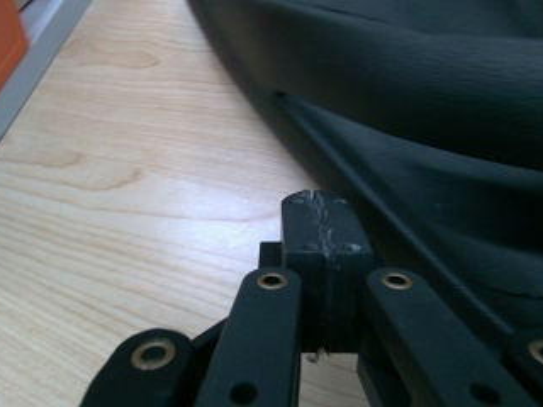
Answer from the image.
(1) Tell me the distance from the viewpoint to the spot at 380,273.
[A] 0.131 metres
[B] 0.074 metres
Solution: [B] 0.074 metres
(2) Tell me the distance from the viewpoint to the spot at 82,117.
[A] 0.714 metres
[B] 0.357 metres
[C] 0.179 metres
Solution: [C] 0.179 metres
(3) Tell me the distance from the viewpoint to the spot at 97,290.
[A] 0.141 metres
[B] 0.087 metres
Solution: [A] 0.141 metres
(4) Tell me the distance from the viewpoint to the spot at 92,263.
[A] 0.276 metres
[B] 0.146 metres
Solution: [B] 0.146 metres
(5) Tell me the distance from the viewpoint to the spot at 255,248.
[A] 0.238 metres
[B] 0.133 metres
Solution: [B] 0.133 metres
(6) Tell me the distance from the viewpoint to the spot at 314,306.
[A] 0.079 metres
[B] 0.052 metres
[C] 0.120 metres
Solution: [A] 0.079 metres
